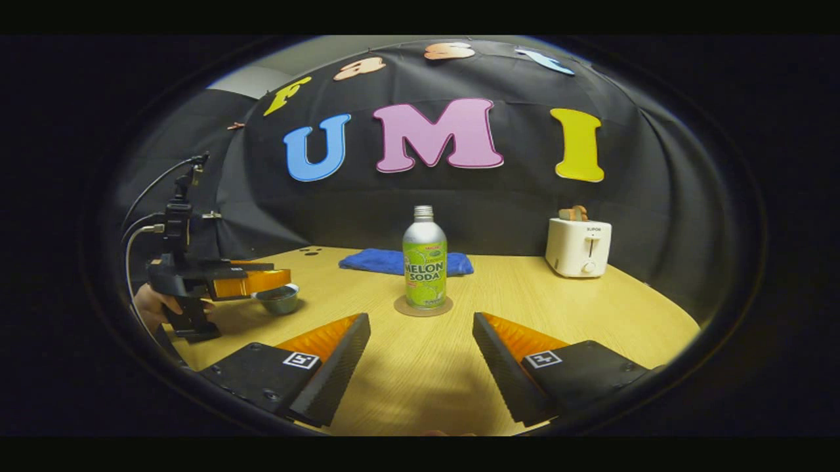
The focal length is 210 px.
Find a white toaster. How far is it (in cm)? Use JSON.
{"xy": [579, 238], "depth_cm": 36.9}
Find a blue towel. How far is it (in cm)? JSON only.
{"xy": [375, 259], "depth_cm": 56.6}
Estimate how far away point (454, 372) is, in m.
0.181
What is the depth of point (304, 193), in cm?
66.2
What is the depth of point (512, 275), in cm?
46.5
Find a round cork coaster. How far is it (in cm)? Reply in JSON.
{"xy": [401, 305], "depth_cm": 34.6}
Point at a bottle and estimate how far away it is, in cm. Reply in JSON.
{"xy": [424, 240], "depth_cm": 29.2}
